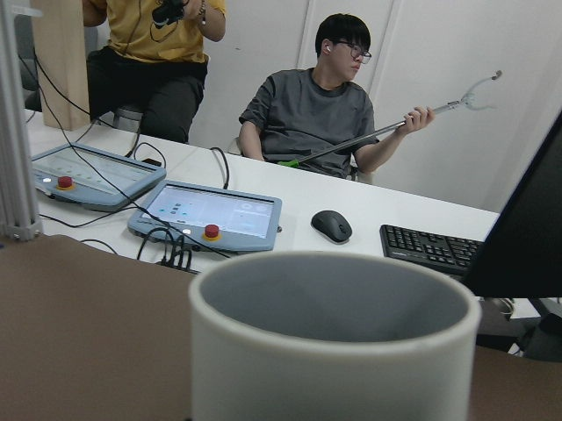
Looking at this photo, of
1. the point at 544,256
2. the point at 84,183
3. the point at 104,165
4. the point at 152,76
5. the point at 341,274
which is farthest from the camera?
the point at 152,76

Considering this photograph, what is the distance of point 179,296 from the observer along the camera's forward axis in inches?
21.60

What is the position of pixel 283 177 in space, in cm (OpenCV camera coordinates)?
(0.3, -9.1, 117.2)

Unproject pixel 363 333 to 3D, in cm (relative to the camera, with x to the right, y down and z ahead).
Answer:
(3.1, 4.7, 15.2)

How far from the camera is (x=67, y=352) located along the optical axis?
0.448 meters

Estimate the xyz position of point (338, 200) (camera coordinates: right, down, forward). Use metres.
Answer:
(0.152, -0.024, 1.096)

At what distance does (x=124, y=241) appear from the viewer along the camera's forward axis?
0.799 metres

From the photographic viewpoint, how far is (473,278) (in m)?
0.575

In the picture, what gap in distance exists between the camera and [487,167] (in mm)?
2415

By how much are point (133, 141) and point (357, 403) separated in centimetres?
125.7

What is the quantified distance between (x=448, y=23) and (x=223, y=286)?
2340 mm

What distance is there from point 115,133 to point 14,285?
2.711 ft

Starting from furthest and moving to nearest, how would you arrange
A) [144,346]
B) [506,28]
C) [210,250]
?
[506,28], [210,250], [144,346]

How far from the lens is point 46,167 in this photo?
94.9 cm

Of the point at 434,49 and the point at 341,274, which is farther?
the point at 434,49

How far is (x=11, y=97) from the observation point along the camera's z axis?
0.498m

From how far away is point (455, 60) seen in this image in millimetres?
2154

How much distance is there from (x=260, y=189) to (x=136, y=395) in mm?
722

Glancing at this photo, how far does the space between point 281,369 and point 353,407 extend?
0.056 ft

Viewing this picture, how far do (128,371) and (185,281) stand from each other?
15.8cm

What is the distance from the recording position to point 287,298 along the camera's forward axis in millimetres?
155

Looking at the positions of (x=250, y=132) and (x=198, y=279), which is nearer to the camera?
(x=198, y=279)

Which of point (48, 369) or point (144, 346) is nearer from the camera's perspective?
point (48, 369)
